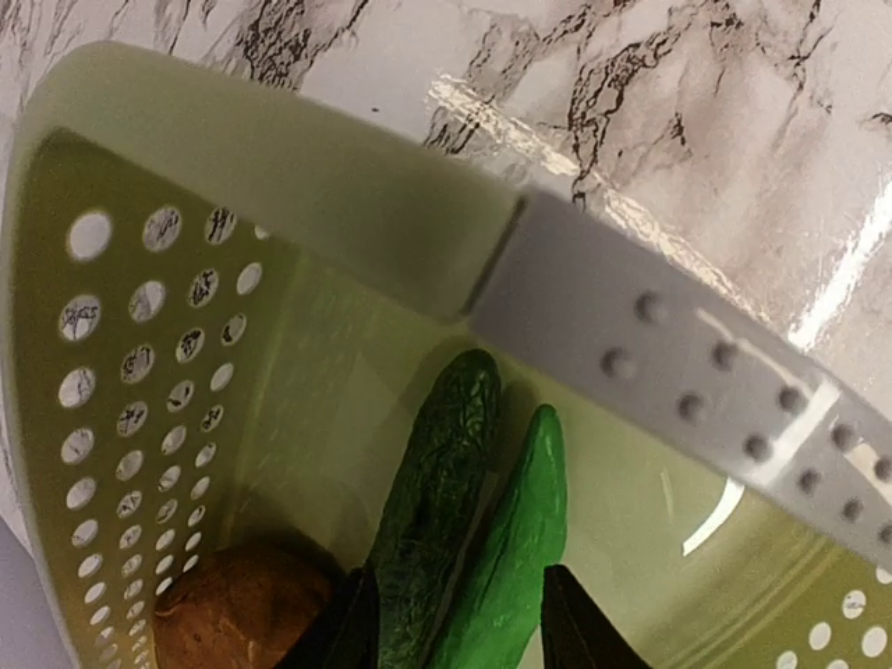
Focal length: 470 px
### Going from the bottom of the image toward the top, which do you get to later: the cucumber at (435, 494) or the brown potato?
A) the brown potato
B) the cucumber
B

### Which of the brown potato or the cucumber would a wiper moving upward from the image's bottom border reach sooner?
A) the brown potato
B) the cucumber
A

### Which side should I shove the brown potato from, right or left, so it slides out of the frame across the more distant side edge?
A) left
B) right
A

### Suppose the cucumber and the brown potato switched positions. On which side of the brown potato would the cucumber then be, left or right?
A) right
B) left
B

